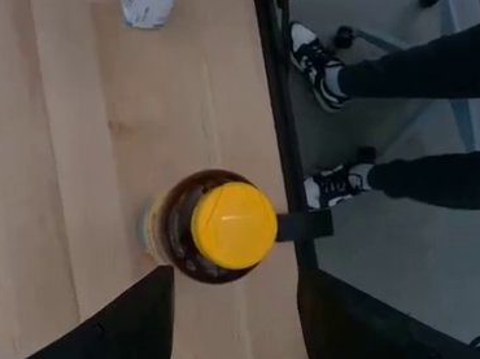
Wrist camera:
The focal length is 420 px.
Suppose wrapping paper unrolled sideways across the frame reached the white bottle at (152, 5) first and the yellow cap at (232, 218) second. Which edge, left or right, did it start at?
left
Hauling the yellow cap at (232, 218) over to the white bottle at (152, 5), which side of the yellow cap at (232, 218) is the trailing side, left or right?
right
